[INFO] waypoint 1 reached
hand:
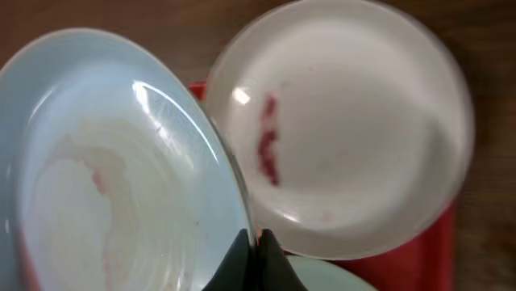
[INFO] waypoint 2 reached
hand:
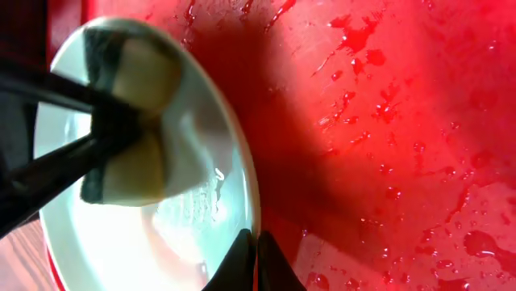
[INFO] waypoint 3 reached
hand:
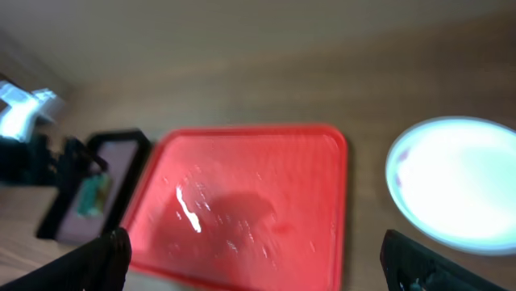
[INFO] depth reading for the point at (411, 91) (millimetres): 474
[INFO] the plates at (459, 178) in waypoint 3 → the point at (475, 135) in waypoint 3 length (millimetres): 68
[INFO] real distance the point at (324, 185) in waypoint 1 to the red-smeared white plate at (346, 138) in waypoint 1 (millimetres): 41
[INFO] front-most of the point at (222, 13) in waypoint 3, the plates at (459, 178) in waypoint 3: plates at (459, 178) in waypoint 3
